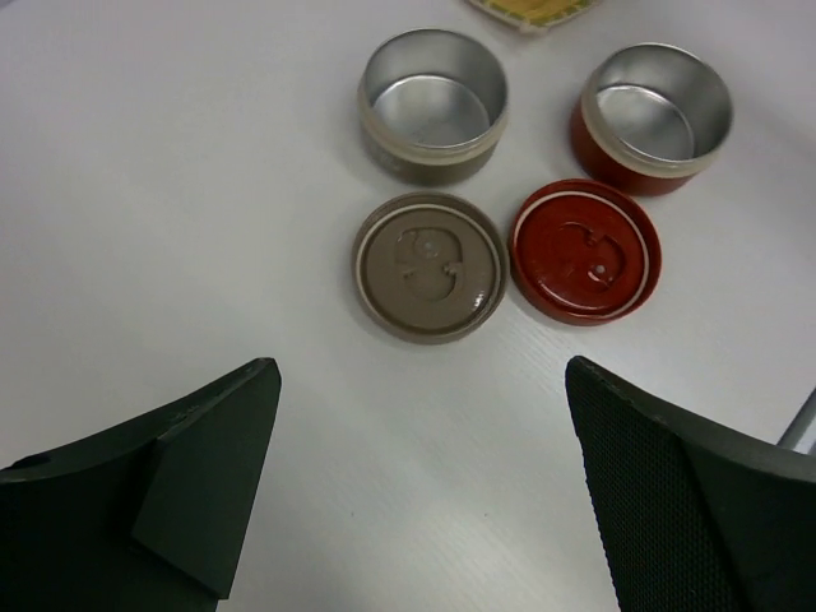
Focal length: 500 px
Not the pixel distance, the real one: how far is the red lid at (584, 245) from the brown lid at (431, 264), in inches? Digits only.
4.8

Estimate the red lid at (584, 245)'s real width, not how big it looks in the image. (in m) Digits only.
0.116

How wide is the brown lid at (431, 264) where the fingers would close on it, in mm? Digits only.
114

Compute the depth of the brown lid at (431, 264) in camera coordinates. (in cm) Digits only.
37.6

